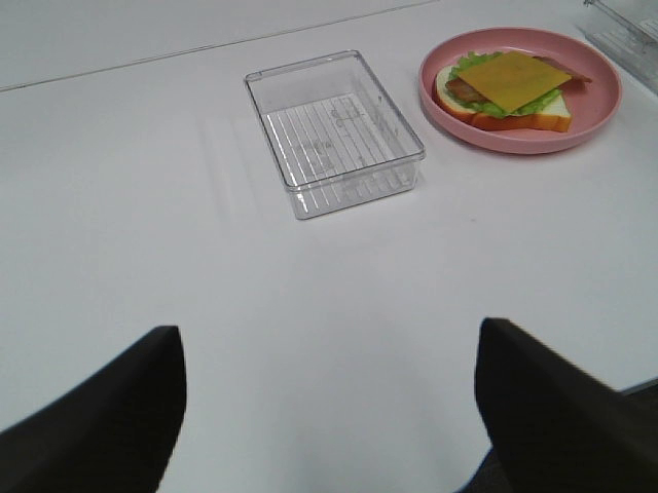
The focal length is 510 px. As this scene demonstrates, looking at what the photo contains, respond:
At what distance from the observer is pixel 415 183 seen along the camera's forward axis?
501 mm

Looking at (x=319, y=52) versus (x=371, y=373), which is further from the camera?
(x=319, y=52)

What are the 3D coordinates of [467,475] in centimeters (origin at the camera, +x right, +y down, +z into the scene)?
(9.0, 16.1, 32.7)

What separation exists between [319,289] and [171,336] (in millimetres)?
319

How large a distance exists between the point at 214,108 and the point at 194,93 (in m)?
0.04

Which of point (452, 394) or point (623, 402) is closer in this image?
point (623, 402)

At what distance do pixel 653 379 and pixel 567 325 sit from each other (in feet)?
0.21

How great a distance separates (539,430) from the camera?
9.1 cm

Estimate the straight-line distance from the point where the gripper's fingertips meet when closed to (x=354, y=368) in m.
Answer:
0.27

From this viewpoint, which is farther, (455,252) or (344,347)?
(455,252)

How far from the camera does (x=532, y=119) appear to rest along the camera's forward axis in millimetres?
525

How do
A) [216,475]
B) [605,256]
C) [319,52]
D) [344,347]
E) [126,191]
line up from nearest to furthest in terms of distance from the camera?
[216,475] → [344,347] → [605,256] → [126,191] → [319,52]

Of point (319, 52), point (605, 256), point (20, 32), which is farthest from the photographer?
point (20, 32)

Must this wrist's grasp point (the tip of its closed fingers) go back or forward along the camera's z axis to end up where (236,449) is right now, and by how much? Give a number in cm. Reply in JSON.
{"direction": "forward", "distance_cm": 22.5}

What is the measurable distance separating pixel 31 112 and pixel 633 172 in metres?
0.67

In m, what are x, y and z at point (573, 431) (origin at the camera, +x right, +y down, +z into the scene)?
(0.038, 0.032, 0.080)

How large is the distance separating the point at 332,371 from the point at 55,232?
0.982 ft

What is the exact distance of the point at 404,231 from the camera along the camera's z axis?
46.2 cm

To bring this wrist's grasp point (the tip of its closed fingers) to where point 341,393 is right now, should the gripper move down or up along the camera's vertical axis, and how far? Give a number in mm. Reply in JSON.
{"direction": "down", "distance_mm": 91}

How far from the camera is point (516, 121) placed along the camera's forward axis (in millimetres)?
525

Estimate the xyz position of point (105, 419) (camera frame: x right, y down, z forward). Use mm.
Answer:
(-35, 31, 81)

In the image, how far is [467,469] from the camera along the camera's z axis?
33.0 cm

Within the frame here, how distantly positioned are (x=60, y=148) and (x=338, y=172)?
0.31 meters

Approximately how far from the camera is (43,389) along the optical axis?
382mm

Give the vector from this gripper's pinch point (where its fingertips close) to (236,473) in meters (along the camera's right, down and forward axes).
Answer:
(-0.059, 0.132, 0.215)

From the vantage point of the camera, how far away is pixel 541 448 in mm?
91

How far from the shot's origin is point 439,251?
44.5cm
